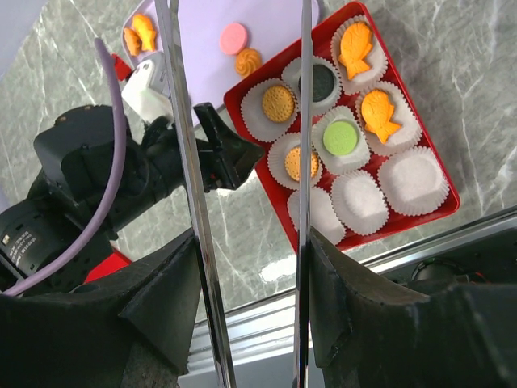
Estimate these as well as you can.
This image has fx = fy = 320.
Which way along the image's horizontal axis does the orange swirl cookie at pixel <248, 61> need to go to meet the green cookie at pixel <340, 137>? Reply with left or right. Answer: right
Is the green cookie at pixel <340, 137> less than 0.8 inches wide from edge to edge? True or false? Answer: false
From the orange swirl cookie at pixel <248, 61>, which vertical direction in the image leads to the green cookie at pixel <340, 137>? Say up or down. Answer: down
